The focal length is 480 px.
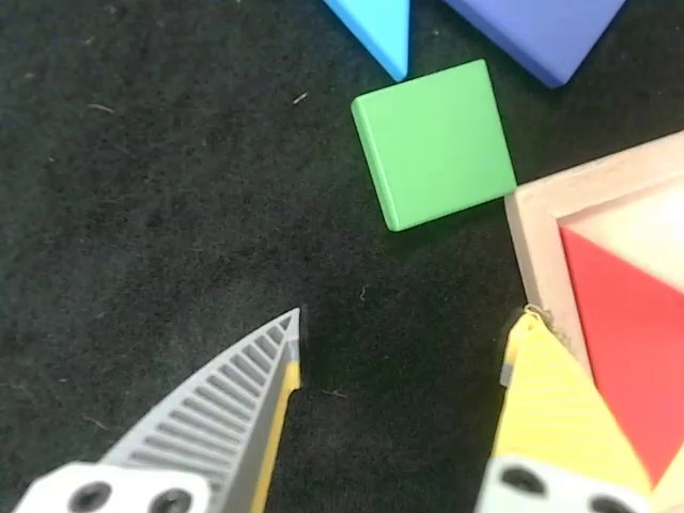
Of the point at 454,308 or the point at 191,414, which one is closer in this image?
the point at 191,414

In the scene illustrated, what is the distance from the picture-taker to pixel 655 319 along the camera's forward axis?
137mm

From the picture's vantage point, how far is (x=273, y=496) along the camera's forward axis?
0.14m

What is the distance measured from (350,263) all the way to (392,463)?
6.2 centimetres

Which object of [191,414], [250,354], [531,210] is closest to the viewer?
[191,414]

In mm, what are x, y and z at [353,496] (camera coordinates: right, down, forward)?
(6, 73, 145)

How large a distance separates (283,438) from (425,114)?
0.319 ft

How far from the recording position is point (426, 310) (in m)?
0.14

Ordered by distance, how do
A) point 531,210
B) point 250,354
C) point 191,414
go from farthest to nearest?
point 531,210 > point 250,354 > point 191,414

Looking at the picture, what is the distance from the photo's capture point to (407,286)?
137 mm

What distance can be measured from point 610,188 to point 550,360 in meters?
0.06

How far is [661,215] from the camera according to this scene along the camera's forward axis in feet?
0.46

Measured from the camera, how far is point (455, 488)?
148 mm

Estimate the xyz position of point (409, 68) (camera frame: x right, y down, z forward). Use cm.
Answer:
(2.1, -4.8, 12.9)

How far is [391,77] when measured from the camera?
5.04 inches

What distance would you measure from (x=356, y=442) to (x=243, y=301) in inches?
2.10

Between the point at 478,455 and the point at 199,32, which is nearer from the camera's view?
the point at 199,32

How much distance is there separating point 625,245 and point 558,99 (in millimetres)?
46

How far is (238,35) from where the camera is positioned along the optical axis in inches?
4.85

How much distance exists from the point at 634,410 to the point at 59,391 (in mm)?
160

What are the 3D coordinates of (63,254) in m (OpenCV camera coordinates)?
(-0.070, 0.001, 0.127)

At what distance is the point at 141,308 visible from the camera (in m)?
0.13

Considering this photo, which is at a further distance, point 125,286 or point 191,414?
point 125,286
